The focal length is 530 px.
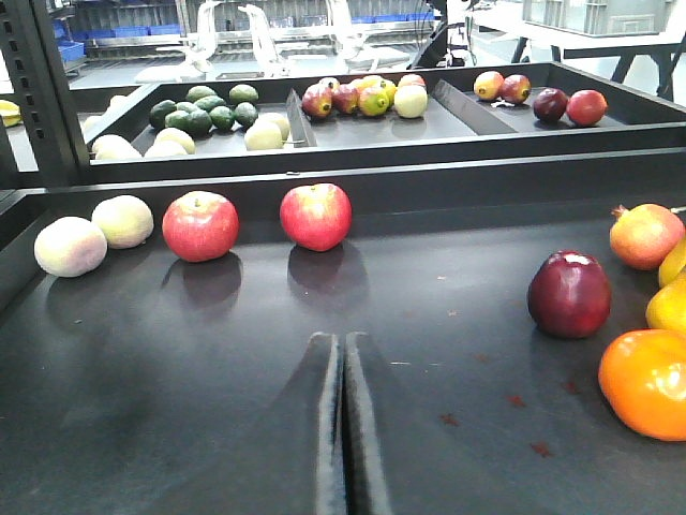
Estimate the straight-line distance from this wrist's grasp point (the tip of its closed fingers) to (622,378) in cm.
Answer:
38.7

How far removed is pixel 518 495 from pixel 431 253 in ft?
2.210

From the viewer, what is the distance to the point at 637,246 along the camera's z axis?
62.5 cm

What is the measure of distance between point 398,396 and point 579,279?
18.57 inches

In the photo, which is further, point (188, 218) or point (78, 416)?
point (188, 218)

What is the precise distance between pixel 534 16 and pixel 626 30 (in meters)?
0.508

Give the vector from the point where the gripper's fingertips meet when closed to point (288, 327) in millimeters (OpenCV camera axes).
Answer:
(-55, 65, 468)

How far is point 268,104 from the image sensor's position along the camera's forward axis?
157.5 centimetres

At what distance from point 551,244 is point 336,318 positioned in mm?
336

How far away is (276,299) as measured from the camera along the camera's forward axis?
0.641 metres

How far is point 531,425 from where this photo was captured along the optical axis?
0.446 meters

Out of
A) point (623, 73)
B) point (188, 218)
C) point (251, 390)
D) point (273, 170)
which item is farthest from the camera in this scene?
point (623, 73)

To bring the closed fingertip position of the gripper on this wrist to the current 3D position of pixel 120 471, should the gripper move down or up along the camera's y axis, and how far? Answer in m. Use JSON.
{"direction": "down", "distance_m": 0.152}

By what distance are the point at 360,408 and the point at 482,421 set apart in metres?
0.403

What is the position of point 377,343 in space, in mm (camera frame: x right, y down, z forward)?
(41, 106, 553)

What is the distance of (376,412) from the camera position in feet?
0.274

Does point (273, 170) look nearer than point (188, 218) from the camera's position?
No

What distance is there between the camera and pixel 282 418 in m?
0.081

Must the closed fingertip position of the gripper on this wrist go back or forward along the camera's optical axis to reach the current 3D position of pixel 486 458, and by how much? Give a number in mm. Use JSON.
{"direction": "forward", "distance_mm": 298}

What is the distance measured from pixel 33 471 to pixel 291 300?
30.2cm

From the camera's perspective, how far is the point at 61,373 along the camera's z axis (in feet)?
1.745

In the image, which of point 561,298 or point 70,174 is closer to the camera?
point 561,298

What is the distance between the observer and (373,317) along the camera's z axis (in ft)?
1.958

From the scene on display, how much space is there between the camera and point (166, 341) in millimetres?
575

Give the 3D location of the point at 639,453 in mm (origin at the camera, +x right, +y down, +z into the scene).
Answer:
(235, 165, 417)

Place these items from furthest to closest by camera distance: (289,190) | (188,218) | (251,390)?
(289,190) > (188,218) > (251,390)

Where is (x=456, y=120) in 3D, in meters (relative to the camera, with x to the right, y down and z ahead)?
(0.294, -0.305, 1.333)
